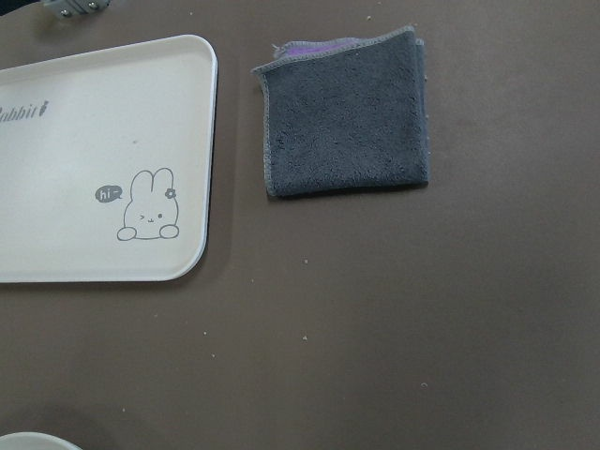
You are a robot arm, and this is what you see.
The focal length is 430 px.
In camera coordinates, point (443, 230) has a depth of 302 millimeters.
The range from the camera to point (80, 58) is 430 millimeters.
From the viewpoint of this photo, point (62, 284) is 381 millimeters away.
